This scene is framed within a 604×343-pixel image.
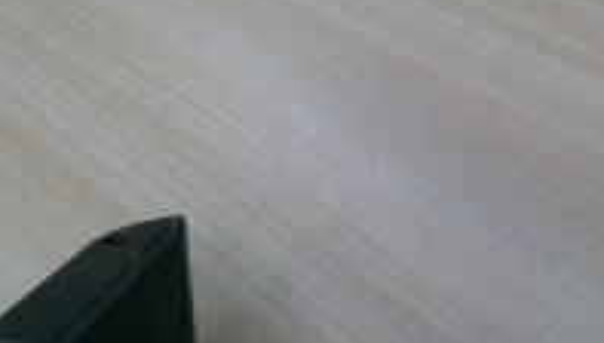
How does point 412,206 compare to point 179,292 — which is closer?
point 179,292

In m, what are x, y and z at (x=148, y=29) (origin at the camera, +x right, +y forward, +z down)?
(-0.030, 0.141, -0.029)

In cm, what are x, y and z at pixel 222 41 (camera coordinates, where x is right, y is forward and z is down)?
(-1.5, 13.7, -2.6)

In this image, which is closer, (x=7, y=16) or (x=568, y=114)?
(x=568, y=114)

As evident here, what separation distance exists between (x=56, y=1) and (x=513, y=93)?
9.6cm

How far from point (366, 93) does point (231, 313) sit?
0.157ft

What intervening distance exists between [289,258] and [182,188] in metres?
0.02

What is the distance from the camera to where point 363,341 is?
102 mm

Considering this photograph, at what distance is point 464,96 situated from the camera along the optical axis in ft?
0.40

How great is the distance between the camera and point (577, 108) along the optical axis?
4.67 inches

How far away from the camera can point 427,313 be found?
10.3 cm

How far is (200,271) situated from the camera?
0.11 metres

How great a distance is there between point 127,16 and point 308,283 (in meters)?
0.07

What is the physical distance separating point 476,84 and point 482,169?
1.9cm

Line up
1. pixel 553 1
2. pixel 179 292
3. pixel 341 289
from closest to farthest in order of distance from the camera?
1. pixel 179 292
2. pixel 341 289
3. pixel 553 1

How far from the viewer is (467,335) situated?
0.10 metres

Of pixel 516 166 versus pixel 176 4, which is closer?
pixel 516 166

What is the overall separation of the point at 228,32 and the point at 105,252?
0.239 feet

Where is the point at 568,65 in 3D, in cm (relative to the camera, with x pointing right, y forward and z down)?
(5.2, 12.4, -2.1)

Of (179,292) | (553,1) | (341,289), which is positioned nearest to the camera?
(179,292)

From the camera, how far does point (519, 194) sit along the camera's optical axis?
4.39 inches

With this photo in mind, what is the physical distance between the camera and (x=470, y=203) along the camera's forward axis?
11.2 cm

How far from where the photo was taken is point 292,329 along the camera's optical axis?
10.5 cm
